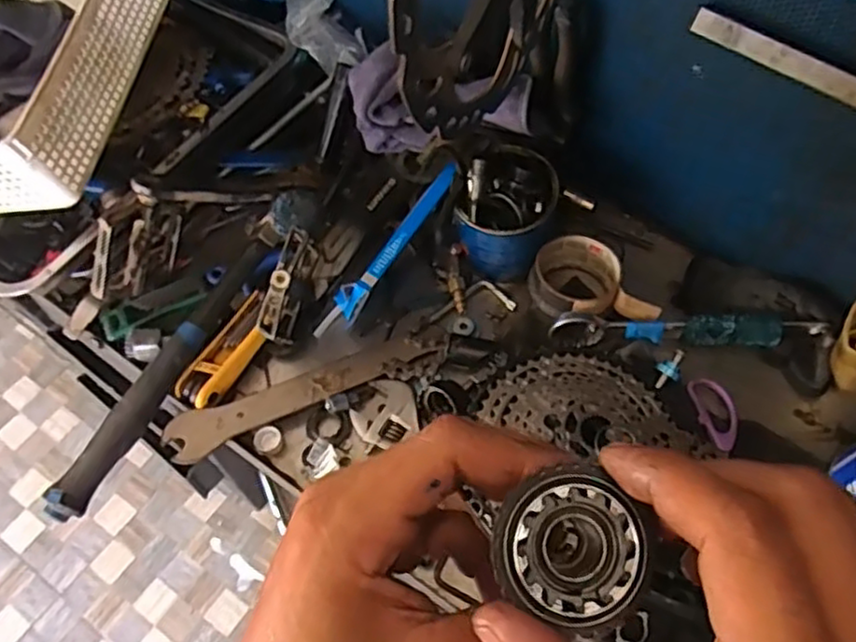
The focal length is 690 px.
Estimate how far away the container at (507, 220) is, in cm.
68.4
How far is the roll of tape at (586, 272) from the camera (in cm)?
67.7
